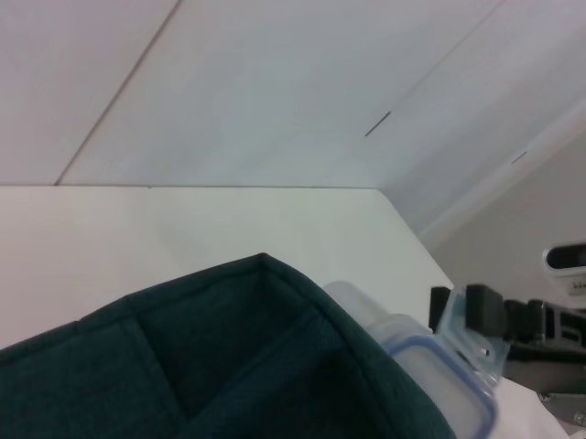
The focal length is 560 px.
- pixel (297,96) distance from lens (mm): 527
- distance from camera to pixel (465,177) (mm): 1181
- viewer distance to pixel (422,186) (mm): 1057
- pixel (297,96) to pixel (345,214) straight line (mm): 293
- shallower of pixel (345,214) and pixel (83,182): pixel (83,182)
- pixel (560,90) vs pixel (16,292) closest: pixel (16,292)
- point-to-point distance pixel (560,90)–pixel (422,186) (mm): 286
